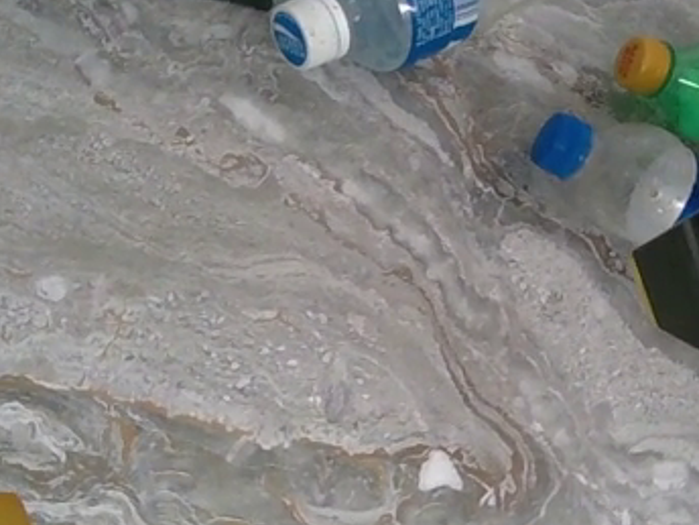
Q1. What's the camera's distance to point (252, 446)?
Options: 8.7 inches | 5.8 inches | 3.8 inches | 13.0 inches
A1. 13.0 inches

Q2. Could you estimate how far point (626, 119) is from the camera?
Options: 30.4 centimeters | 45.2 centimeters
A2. 45.2 centimeters

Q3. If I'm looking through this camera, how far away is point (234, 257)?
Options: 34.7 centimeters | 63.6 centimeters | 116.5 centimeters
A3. 34.7 centimeters

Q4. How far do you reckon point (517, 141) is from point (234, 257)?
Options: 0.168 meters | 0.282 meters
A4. 0.168 meters

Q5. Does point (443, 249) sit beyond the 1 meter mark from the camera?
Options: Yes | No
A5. No

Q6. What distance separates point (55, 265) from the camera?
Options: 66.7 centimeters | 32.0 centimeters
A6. 32.0 centimeters

